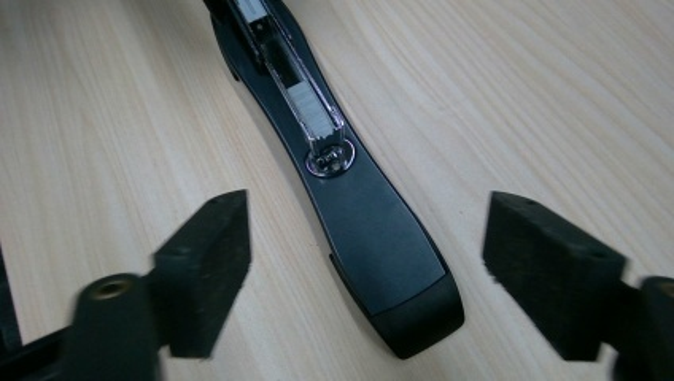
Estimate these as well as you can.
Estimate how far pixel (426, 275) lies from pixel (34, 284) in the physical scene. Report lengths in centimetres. About 21.6 centimeters
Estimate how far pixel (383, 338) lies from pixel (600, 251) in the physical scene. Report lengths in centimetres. About 11.8 centimeters
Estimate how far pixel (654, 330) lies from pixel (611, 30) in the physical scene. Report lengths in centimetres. About 24.5 centimeters
